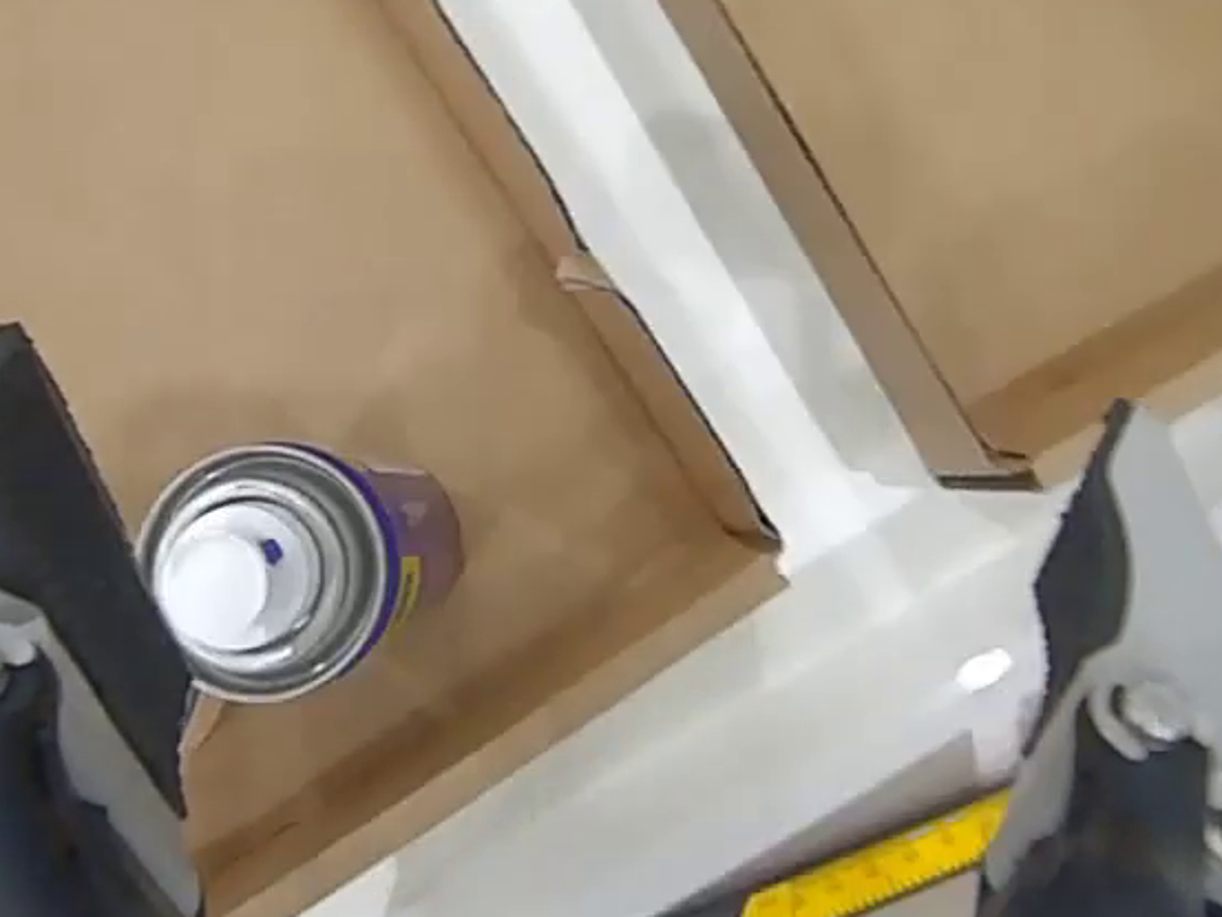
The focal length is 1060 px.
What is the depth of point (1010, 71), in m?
0.283
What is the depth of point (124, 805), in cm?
8.6
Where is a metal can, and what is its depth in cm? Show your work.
Pixel: (281, 560)
Edges: (248, 446), (360, 662)
Size in pixels = √((360 − 248)² + (662 − 446)²) = 243 px
Physical size ≈ 4.1 cm
Distance from the camera = focal length × physical size ÷ size in pixels = 1060 × 4.1 ÷ 243 = 17.9 cm
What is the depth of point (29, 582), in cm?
9.4
